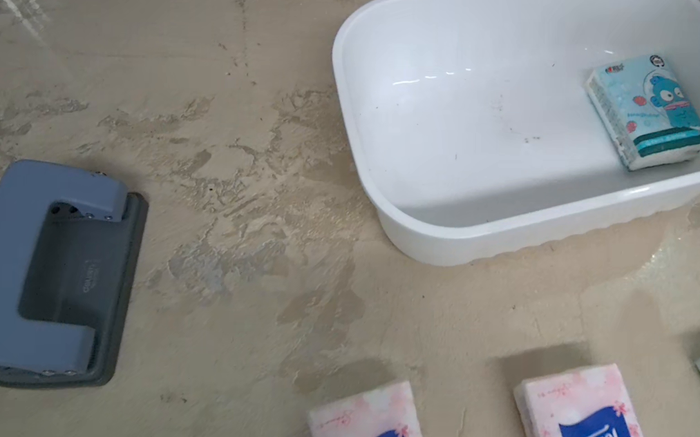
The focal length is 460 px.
Depth of the spot at (513, 297) from the viewer? No need to be exact.
About 10 inches from the camera.
What distance separates the spot at (694, 325) from the spot at (160, 243)? No need to be exact.
13 inches or so.
How far away from the viewer does the spot at (694, 325) sit? No need to be exact.
9 inches from the camera.
Please tell me the depth of the spot at (446, 101) as seen from the camera. No need to be exact.
The spot at (446, 101) sits about 13 inches away.
